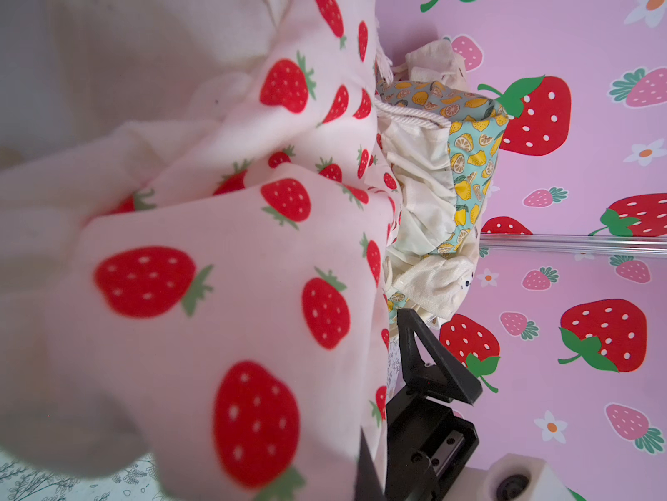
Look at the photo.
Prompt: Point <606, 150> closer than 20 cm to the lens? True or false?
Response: false

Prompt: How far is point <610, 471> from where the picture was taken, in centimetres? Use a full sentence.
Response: Point <610, 471> lies at roughly 53.8 cm from the camera.

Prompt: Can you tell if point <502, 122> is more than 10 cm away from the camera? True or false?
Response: true

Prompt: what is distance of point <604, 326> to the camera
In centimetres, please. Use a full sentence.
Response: The camera is separated from point <604, 326> by 65.3 cm.

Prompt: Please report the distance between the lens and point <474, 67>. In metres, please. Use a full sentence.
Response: Measured from the camera, point <474, 67> is 0.539 m away.

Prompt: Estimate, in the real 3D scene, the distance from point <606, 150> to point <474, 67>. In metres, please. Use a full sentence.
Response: Taking depth into account, point <606, 150> and point <474, 67> are 0.323 m apart.

